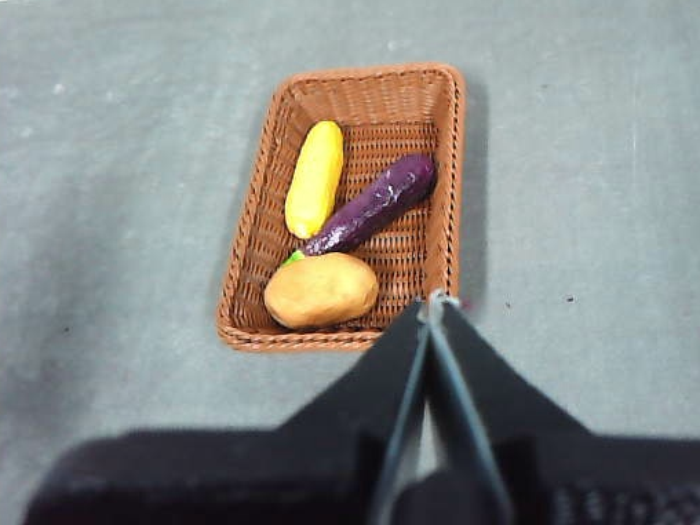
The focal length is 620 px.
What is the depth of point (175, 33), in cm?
77.5
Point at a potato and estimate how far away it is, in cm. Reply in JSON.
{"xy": [317, 291], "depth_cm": 48.3}
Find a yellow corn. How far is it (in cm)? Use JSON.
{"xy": [307, 201], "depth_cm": 54.7}
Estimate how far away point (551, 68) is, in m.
0.67
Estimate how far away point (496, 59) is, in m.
0.68
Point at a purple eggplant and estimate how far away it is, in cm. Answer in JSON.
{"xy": [403, 186], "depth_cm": 54.7}
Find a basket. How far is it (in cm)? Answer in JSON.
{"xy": [393, 112], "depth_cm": 63.3}
